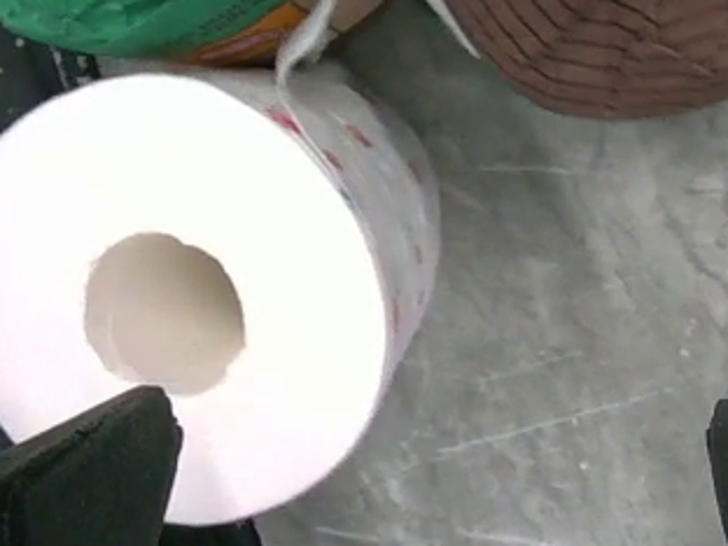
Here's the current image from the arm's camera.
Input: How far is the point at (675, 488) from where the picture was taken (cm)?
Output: Roughly 32.5 cm.
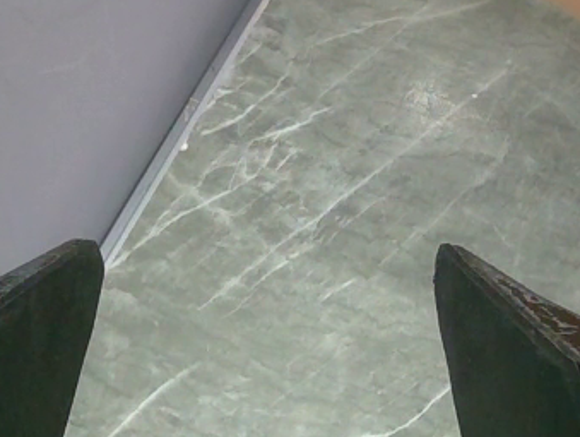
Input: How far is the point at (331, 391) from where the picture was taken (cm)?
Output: Roughly 32.7 cm.
